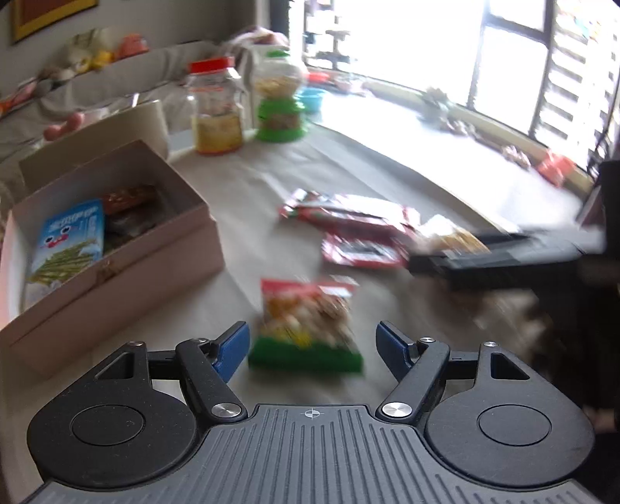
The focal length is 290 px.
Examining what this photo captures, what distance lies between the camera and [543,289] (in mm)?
123

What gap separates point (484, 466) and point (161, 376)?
0.317 ft

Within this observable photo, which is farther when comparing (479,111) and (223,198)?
(479,111)

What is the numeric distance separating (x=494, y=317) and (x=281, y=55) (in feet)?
1.47

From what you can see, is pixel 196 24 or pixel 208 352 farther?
pixel 196 24

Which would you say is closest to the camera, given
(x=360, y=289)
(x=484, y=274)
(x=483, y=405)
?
(x=483, y=405)

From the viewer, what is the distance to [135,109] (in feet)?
0.97

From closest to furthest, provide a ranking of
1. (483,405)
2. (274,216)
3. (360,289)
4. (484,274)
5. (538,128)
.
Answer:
(483,405), (484,274), (360,289), (274,216), (538,128)

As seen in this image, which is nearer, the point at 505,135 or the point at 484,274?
the point at 484,274

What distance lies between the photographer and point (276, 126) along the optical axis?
42.9cm

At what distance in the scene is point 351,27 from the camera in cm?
255.3

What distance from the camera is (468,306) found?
0.21 metres

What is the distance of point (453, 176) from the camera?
61.97 inches

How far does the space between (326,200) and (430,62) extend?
2932mm

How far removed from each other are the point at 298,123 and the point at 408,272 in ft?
1.06

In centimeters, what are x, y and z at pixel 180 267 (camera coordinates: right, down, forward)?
(-10.2, 0.9, 20.9)

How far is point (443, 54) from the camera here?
81.76 inches

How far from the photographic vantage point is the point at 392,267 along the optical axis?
245mm

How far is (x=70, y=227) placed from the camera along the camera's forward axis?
215 millimetres

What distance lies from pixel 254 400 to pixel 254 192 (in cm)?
23.3

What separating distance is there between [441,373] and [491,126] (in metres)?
2.76

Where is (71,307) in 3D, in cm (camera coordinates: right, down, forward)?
(-16.9, 3.6, 14.9)

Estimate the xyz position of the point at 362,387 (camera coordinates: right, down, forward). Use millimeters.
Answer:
(33, 83, 169)
